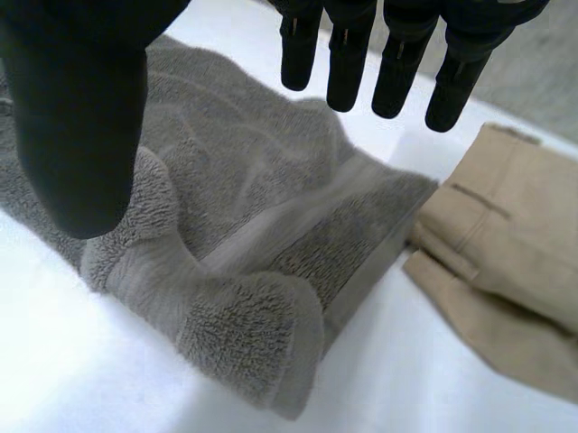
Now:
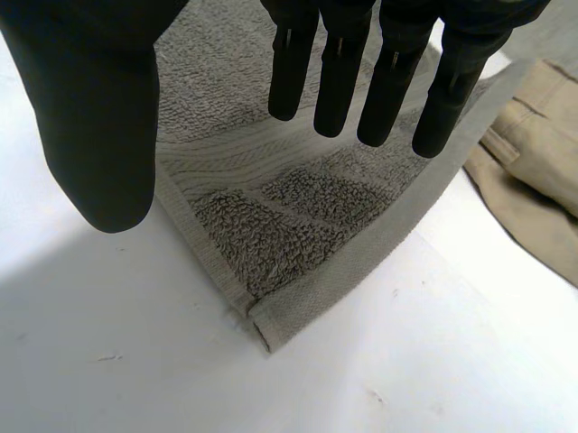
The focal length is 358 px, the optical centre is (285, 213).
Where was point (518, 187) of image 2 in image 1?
[490, 304]
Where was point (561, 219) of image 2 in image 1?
[549, 337]
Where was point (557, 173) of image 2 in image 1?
[524, 290]
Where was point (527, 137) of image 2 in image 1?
[483, 253]
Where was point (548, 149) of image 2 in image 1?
[508, 263]
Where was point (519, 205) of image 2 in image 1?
[494, 328]
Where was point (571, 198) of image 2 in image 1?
[548, 314]
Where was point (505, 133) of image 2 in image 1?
[459, 251]
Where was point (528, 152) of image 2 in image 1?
[488, 270]
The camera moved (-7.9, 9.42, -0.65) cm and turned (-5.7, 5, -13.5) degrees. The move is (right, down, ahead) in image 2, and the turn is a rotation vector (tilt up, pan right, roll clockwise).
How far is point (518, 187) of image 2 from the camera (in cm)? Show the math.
Match in image 1: (490, 304)
Lens distortion: small
Corrected for the turn = (490, 304) rotated by (5.7, -5, 13.5) degrees = (426, 303)
Parallax in y = 303 - 187 = 116 px
Pixels from centre = 303 - 213 = 90 px
Depth = (focal length * move down - pixels from centre * move ahead) / parallax = (358 * 9.42 - 90 * (-0.65)) / 116 = (3372.36 - (-58.5)) / 116 = 3430.86 / 116 = 29.6 cm
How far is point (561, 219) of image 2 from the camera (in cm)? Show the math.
Match in image 1: (549, 337)
Lens distortion: small
Corrected for the turn = (549, 337) rotated by (5.7, -5, 13.5) degrees = (467, 342)
Parallax in y = 342 - 219 = 123 px
Pixels from centre = 342 - 213 = 129 px
Depth = (focal length * move down - pixels from centre * move ahead) / parallax = (358 * 9.42 - 129 * (-0.65)) / 123 = (3372.36 - (-83.85)) / 123 = 3456.21 / 123 = 28.1 cm
